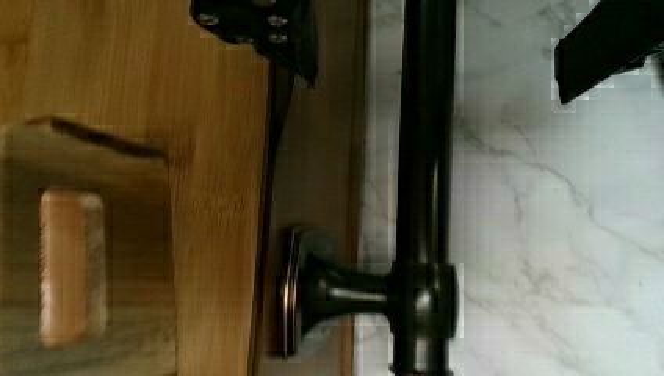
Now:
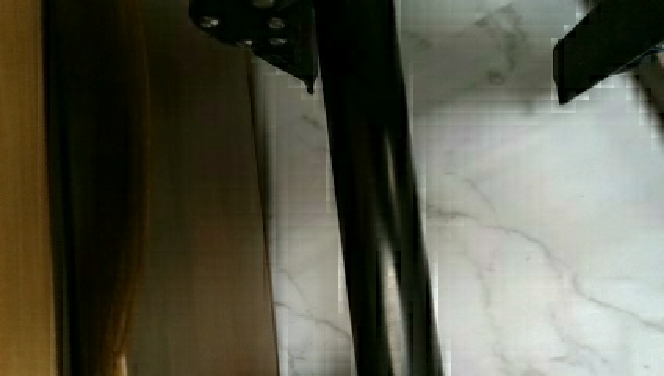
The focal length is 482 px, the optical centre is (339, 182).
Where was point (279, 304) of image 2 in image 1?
[363, 205]
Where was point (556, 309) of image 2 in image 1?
[573, 231]
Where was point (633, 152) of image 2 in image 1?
[651, 118]
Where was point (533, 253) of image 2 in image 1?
[560, 187]
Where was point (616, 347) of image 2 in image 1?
[617, 264]
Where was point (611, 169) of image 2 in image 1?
[631, 130]
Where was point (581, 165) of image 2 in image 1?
[608, 124]
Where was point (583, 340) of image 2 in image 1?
[591, 256]
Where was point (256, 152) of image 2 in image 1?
[360, 95]
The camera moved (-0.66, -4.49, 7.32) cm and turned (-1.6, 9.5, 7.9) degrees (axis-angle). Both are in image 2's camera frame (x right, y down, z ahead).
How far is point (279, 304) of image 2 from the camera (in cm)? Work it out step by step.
Match in image 1: (363, 205)
Lens distortion: small
With the camera's turn undone = (363, 205) rotated by (1.6, -9.5, -7.9) degrees = (285, 194)
Disparity in y = 194 − 304 = -110 px
Pixels from centre = 194 − 182 = 12 px
Depth = (focal length × move down − pixels from centre × move ahead) ÷ disparity = (482 × (-4.49) − 12 × 7.32) ÷ (-110) = (-2164.18 − 87.84) ÷ (-110) = -2252.02 ÷ (-110) = 20.5 cm
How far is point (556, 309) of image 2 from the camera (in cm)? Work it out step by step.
Match in image 1: (573, 231)
Lens distortion: small
With the camera's turn undone = (573, 231) rotated by (1.6, -9.5, -7.9) degrees = (484, 190)
Disparity in y = 190 − 309 = -119 px
Pixels from centre = 190 − 182 = 8 px
Depth = (focal length × move down − pixels from centre × move ahead) ÷ disparity = (482 × (-4.49) − 8 × 7.32) ÷ (-119) = (-2164.18 − 58.56) ÷ (-119) = -2222.74 ÷ (-119) = 18.7 cm
